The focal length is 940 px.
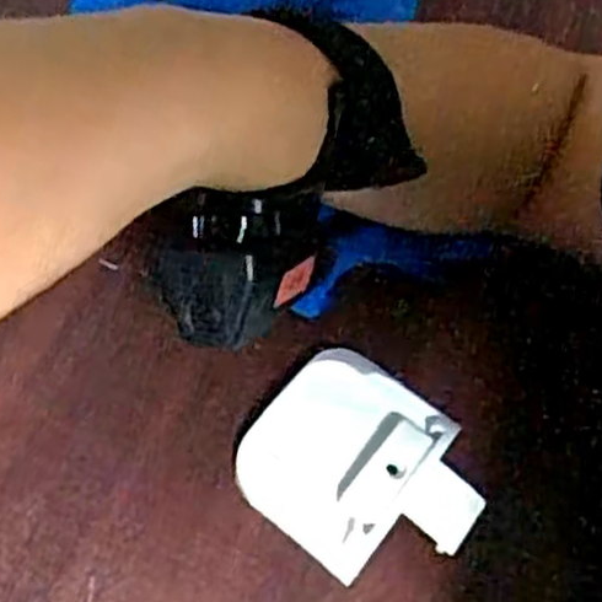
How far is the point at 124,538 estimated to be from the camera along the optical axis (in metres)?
0.344

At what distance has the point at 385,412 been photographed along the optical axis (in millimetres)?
376

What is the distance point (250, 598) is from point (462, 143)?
0.191 metres

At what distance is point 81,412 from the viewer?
36.5 centimetres

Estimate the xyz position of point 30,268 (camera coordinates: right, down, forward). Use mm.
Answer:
(-58, -7, 199)

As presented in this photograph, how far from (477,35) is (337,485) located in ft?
0.584

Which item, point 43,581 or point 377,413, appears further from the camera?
point 377,413

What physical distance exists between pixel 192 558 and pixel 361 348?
0.107m

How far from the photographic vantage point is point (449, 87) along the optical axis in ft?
1.209

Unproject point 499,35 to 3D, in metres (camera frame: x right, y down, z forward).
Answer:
(0.077, -0.103, 0.366)

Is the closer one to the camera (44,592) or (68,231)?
(68,231)

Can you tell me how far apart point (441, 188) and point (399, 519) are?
13.4cm

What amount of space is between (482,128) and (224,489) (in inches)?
6.80

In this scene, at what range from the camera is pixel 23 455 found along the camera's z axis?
1.159ft

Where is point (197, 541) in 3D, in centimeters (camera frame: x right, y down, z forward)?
(-3.8, 8.5, 34.8)

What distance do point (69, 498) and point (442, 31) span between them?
0.223 meters

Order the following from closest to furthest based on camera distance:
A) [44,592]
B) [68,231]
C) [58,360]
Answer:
1. [68,231]
2. [44,592]
3. [58,360]

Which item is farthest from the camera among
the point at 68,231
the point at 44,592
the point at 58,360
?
the point at 58,360

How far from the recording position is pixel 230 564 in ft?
1.136

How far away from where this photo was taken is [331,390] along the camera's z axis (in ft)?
1.226

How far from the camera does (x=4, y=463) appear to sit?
1.148 feet

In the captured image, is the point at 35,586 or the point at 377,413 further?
the point at 377,413

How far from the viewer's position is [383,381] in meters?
0.380
